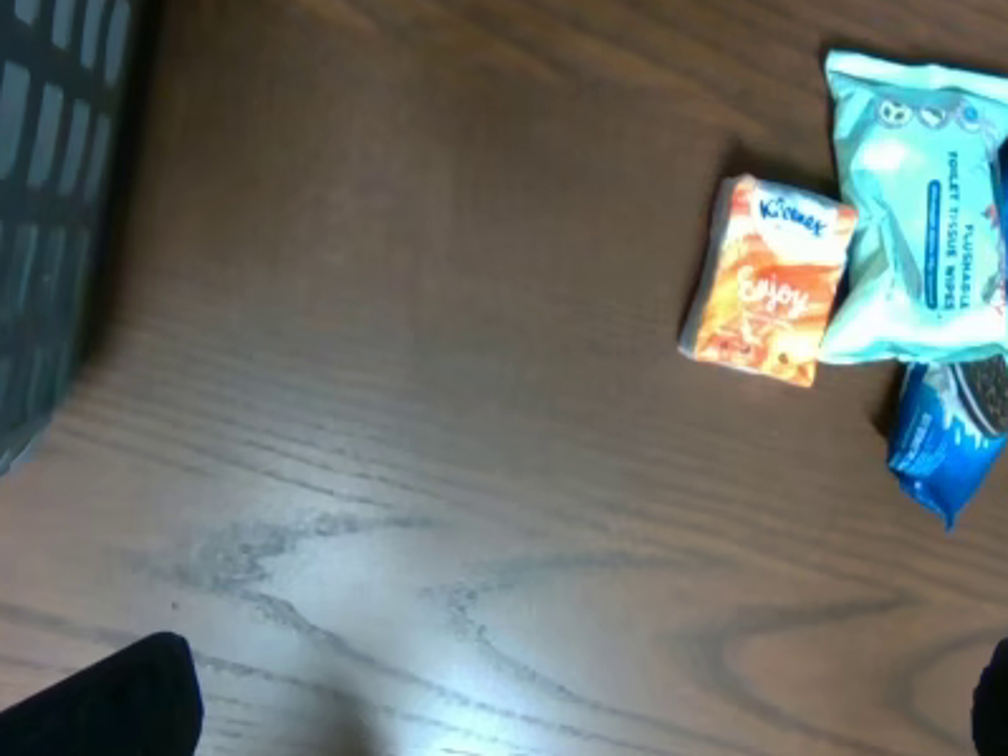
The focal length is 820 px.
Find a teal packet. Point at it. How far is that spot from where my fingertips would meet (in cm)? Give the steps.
Where the fingertips would meet: at (574, 684), depth ≈ 9.5 cm
Teal packet: at (925, 117), depth ≈ 31.0 cm
Forward = object depth - fingertip depth = 31.0 - 9.5 = 21.5 cm
Right of the fingertips ≈ 13.1 cm
Down from the fingertips ≈ -13.9 cm
Straight-line distance = √(forward² + right² + down²) = √(21.5² + 13.1² + (-13.9)²) = 28.8 cm
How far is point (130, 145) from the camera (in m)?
0.299
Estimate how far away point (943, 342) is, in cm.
31.9
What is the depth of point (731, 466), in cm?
35.2
